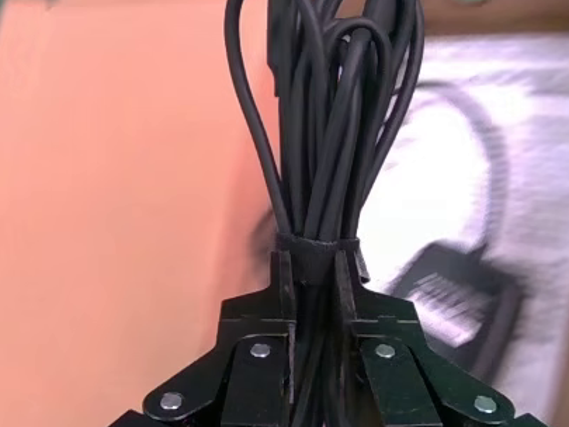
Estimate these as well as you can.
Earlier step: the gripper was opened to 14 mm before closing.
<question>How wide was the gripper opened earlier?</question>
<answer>It was opened to 14 mm.</answer>
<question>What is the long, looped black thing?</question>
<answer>It is a bundle of black cable, strapped together around the middle.</answer>
<question>What distance separates the surface at x=517, y=7 from the camera?</question>
<answer>0.271 m</answer>
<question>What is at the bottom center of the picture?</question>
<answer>It is a black gripper with two jaws and silver screws.</answer>
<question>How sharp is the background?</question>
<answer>Blurry and out of focus.</answer>
<question>Of the two, the surface at x=330, y=246 and the spot @ x=454, y=295, which one is farther back?</question>
<answer>the spot @ x=454, y=295</answer>
<question>Along the optical axis, what's the offset from the surface at x=325, y=235 to the surface at x=468, y=24?</question>
<answer>0.131 m</answer>
<question>Give me the depth of the surface at x=450, y=114.</question>
<answer>0.288 m</answer>
